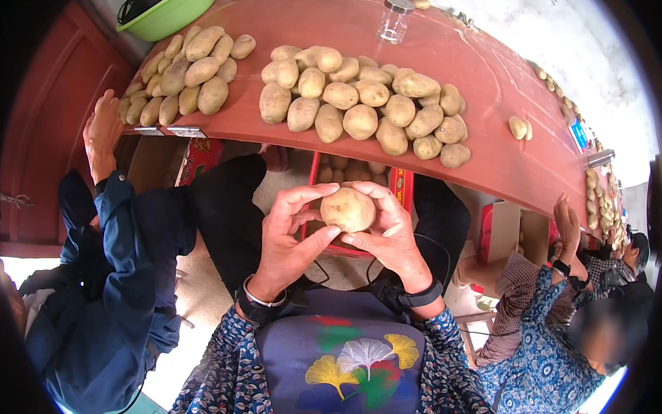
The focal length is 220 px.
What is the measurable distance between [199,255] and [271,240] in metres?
0.76

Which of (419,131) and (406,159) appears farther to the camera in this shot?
(406,159)

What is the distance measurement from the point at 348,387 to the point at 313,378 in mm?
37

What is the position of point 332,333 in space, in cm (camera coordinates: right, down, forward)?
(0.2, 15.2, 23.4)

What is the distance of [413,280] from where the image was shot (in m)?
0.27

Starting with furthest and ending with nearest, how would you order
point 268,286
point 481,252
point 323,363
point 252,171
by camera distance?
point 481,252, point 252,171, point 268,286, point 323,363

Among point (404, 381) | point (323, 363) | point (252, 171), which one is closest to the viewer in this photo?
point (404, 381)

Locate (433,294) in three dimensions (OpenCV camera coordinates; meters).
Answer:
(0.144, 0.122, 0.266)

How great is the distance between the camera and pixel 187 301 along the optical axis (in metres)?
0.72

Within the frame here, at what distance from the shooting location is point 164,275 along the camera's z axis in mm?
344

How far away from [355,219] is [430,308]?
18.3 centimetres

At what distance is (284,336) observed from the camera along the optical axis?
0.747 feet

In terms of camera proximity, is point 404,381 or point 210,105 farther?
point 210,105

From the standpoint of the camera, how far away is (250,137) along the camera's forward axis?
16.35 inches

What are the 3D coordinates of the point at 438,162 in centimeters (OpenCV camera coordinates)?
(22.2, -9.3, 41.1)

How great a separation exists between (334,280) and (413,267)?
547mm

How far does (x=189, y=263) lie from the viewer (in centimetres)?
75.3

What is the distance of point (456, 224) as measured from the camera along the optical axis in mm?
459

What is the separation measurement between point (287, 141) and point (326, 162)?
1.104 feet

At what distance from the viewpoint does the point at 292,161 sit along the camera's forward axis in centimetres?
79.9

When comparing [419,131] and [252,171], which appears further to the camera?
[252,171]

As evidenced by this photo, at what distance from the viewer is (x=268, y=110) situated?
0.37m

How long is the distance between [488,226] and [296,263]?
2.922 ft
